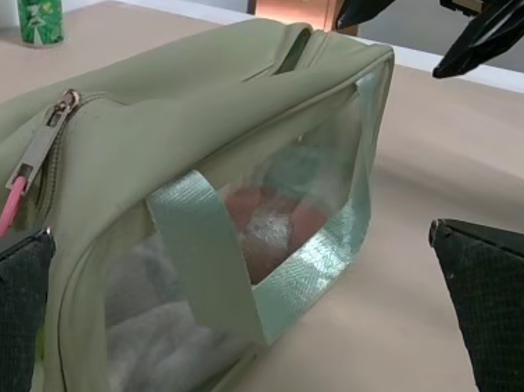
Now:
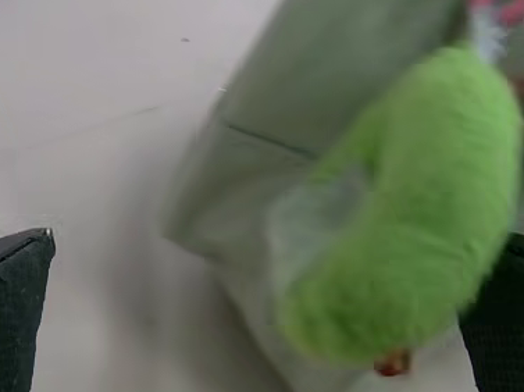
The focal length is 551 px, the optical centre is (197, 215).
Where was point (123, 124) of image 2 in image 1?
out of view
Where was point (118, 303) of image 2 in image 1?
out of view
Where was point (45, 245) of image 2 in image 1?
on the gripper
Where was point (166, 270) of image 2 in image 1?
out of view
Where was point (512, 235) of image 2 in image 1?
on the gripper
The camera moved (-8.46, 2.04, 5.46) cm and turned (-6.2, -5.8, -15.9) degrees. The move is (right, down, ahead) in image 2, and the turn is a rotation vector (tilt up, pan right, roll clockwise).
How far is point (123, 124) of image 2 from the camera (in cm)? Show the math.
Match in image 1: out of view, so can't triangulate
Estimated depth ≈ 29.6 cm
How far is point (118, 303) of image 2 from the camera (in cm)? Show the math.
Match in image 1: out of view, so can't triangulate
Estimated depth ≈ 20.1 cm
